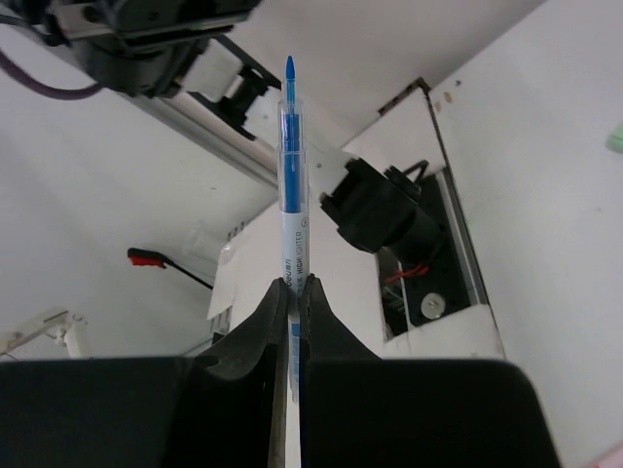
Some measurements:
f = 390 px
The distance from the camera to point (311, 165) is 16.2 inches.
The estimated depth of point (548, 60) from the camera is 17.9 inches.
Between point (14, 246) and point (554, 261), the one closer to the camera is point (554, 261).
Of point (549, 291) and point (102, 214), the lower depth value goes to point (549, 291).
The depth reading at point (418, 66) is 24.5 inches.
